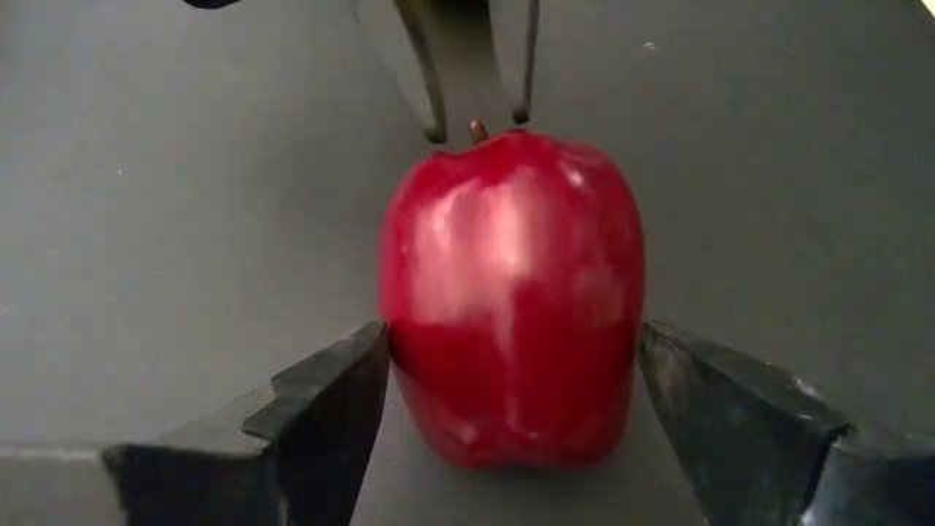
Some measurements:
**The red apple width? Answer in mm. No need to be exact.**
61 millimeters

**What distance is the red apple from the camera at? Answer in mm. No need to be exact.**
96 millimeters

